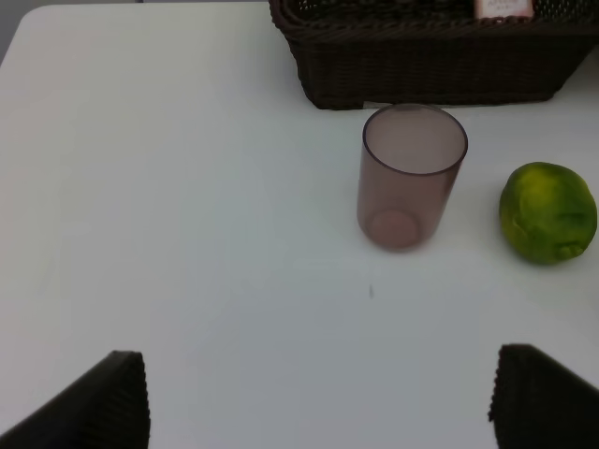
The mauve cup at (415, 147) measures 6.2 cm across.
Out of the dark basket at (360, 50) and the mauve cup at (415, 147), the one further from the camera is the dark basket.
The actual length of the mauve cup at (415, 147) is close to 10.5 cm.
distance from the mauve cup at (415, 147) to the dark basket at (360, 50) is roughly 11.6 cm
